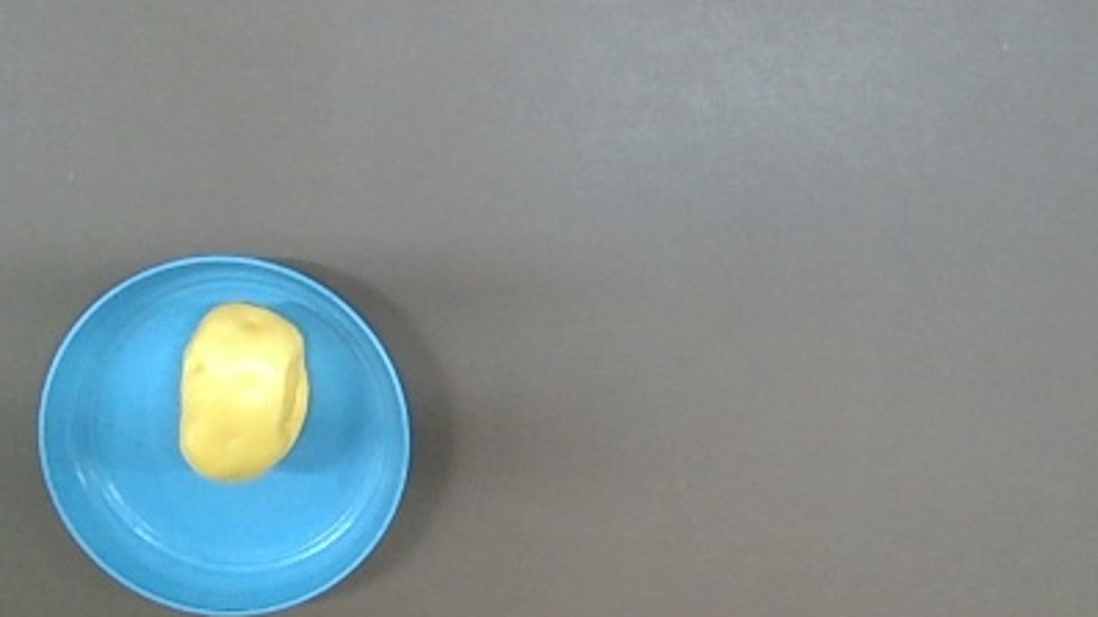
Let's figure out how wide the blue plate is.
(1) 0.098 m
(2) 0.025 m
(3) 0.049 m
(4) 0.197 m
(4)

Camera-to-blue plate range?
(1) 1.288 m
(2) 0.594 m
(2)

